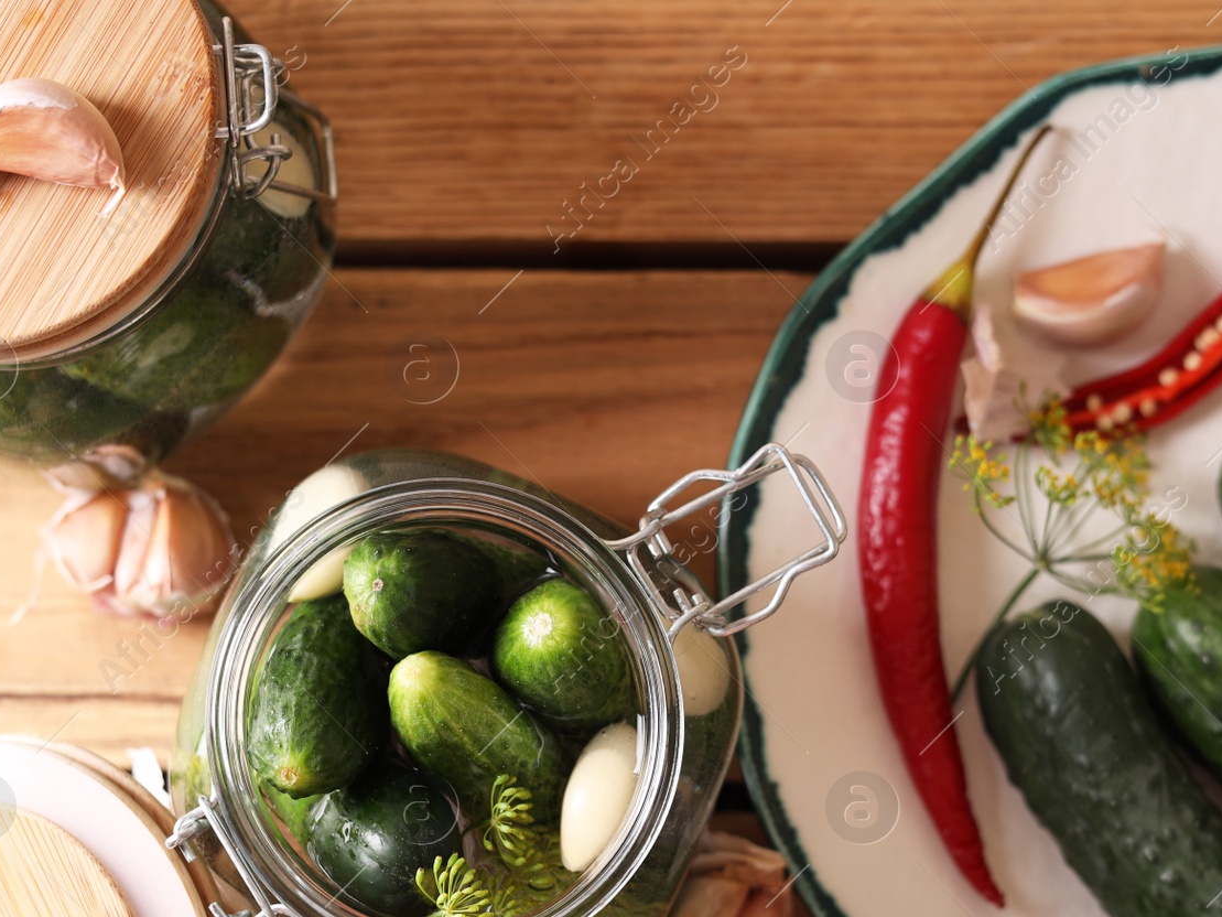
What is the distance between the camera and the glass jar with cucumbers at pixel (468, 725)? Its depth is about 26.1 cm.
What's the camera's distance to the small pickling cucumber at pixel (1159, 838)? Maybe 32.5 cm.
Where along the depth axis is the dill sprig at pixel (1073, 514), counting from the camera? Maybe 35.1 cm.
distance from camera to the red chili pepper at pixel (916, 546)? Around 34.3 cm.
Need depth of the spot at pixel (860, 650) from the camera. About 34.9 cm.
